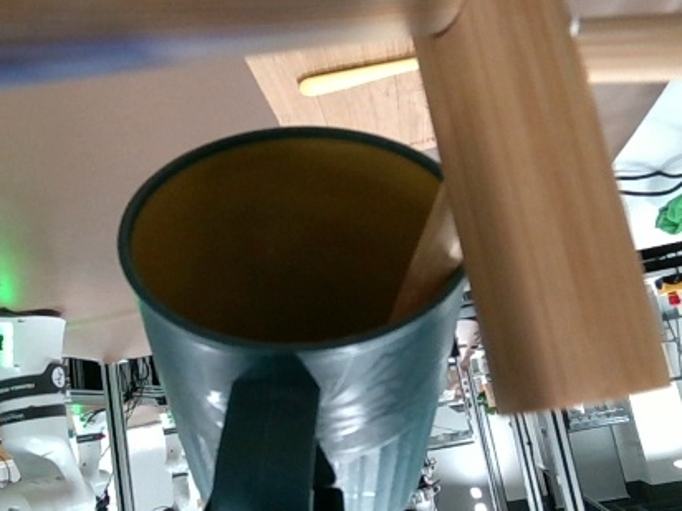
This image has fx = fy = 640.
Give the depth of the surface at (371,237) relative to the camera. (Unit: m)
That's 0.187 meters.

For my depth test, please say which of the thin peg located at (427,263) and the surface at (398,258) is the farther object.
The surface at (398,258) is deeper.

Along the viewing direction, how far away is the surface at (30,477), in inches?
Approximately 41.5 inches.

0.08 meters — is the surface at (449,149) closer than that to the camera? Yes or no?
No

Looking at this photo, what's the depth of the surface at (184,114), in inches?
Estimated at 22.5 inches.

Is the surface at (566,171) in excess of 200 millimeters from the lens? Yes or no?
No

